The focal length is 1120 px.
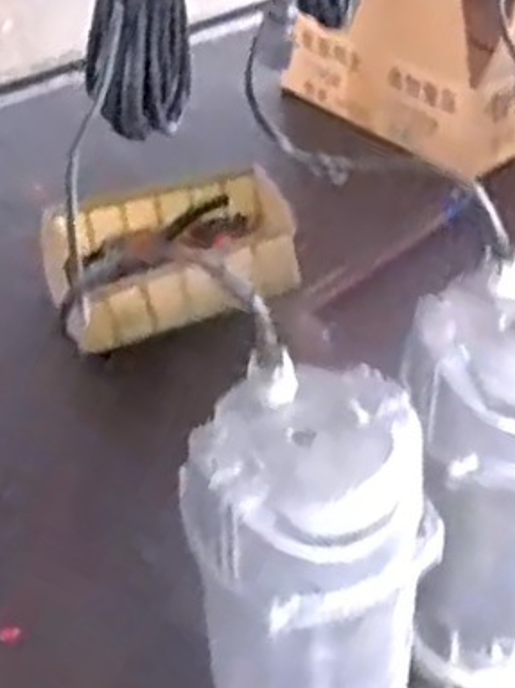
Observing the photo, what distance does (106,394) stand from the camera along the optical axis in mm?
1141

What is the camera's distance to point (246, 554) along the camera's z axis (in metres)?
0.594

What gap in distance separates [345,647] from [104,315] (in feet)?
1.670

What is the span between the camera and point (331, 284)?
116.0cm

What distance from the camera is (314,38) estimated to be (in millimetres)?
1366

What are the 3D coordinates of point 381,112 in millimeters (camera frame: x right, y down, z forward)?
(156, -291, 1385)

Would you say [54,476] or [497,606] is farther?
[54,476]

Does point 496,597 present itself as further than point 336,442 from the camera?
Yes

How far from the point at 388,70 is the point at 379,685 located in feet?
2.793

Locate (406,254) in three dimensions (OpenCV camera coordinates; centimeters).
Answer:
(15.1, -9.0, 112.7)

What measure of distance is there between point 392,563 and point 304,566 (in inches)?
2.21

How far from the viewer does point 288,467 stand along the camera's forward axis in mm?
592

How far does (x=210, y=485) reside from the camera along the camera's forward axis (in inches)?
23.11

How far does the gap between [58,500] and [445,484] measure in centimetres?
55.8

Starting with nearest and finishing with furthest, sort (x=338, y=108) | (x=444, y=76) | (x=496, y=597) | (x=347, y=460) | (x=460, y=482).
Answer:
(x=347, y=460) < (x=460, y=482) < (x=496, y=597) < (x=444, y=76) < (x=338, y=108)

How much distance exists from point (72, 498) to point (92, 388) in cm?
10.7

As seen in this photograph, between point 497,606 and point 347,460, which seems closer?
point 347,460

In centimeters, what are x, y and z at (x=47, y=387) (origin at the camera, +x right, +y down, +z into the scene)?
(-20.9, 4.1, 114.4)

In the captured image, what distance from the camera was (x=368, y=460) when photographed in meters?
0.599

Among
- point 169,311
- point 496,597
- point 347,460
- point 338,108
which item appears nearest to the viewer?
point 347,460

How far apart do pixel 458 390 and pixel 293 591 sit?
149 mm

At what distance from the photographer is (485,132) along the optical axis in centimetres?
133.0

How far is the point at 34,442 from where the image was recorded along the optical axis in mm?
1133
